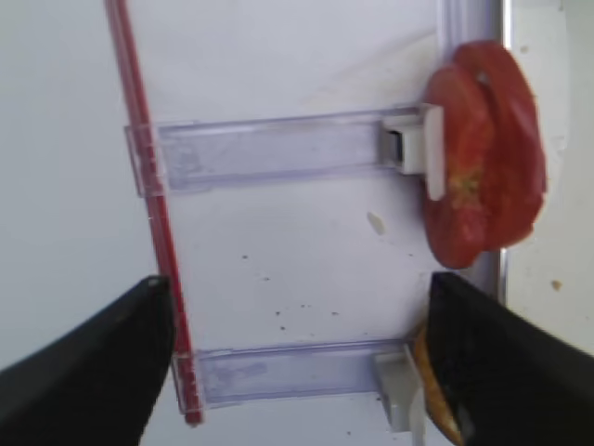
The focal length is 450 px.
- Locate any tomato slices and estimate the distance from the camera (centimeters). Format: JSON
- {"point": [483, 168], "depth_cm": 19.3}
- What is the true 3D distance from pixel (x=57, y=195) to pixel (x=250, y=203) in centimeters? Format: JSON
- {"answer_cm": 10.7}
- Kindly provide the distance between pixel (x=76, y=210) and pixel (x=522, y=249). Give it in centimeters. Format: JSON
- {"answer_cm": 25.2}
